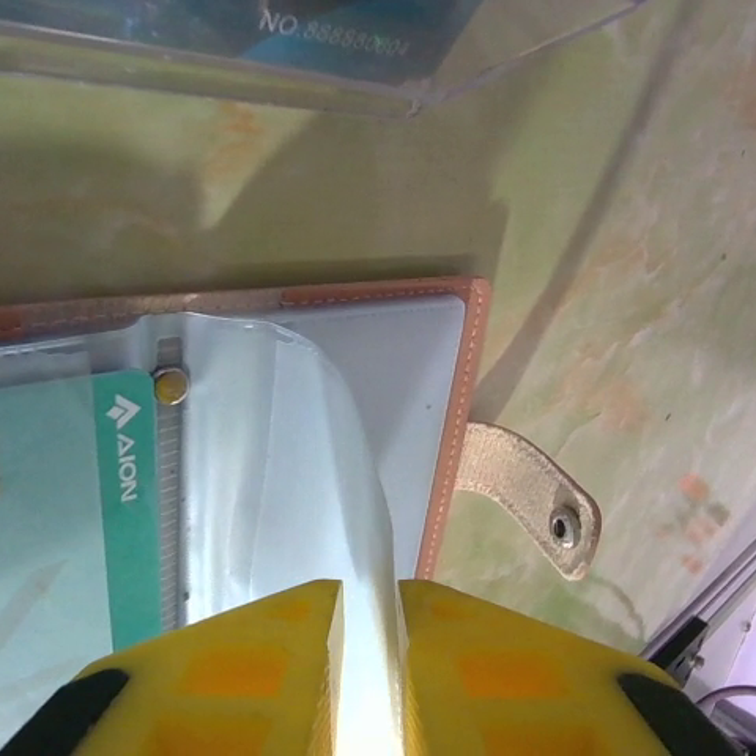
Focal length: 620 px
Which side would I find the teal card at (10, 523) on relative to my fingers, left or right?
Left

